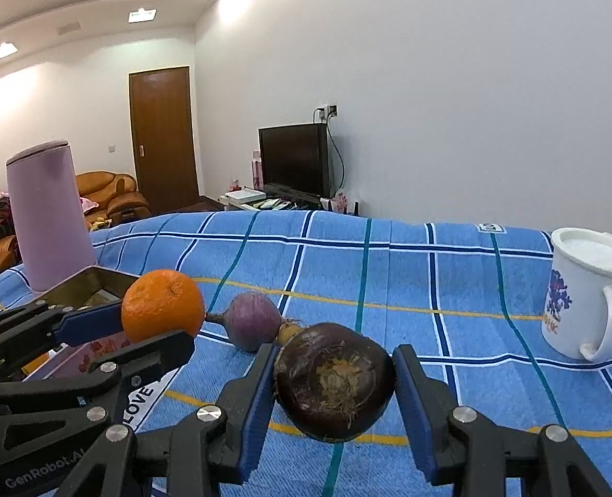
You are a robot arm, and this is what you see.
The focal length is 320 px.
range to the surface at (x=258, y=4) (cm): 216
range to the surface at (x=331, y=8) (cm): 154
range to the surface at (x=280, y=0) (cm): 190
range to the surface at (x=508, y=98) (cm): 93
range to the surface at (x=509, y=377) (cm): 18
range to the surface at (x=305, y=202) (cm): 190
